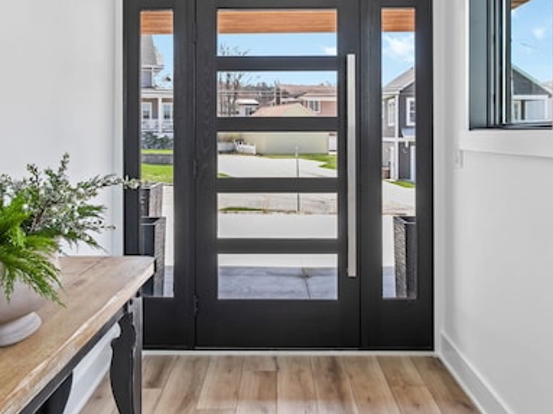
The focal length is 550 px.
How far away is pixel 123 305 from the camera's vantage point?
1686mm

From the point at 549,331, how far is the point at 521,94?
1024 millimetres

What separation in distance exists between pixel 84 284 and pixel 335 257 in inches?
69.0

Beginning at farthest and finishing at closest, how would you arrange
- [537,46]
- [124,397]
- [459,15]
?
[459,15] → [537,46] → [124,397]

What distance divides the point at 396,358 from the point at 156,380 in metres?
1.32

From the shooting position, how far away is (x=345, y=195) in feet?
10.3

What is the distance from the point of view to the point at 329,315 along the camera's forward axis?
3.20m

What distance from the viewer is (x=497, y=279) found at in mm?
2398

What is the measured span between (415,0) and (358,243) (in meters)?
1.41

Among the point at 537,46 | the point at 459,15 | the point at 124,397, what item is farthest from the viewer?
the point at 459,15

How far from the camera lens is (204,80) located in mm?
3073

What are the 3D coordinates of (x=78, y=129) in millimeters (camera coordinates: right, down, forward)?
(-925, -365, 2529)

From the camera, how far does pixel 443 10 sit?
302cm

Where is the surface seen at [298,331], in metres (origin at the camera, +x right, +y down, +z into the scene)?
(0.12, 0.71, 3.21)

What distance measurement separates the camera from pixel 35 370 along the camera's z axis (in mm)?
1100

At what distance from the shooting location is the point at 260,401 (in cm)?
263

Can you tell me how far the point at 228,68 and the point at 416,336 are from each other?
187cm

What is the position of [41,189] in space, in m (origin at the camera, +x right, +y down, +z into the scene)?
(-0.59, -0.04, 1.37)

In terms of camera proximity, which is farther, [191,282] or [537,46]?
[191,282]

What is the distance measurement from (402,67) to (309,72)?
1.74ft

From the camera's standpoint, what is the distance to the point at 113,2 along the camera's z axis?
9.83 feet

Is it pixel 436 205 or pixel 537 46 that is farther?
pixel 436 205

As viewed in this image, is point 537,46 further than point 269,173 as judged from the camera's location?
No
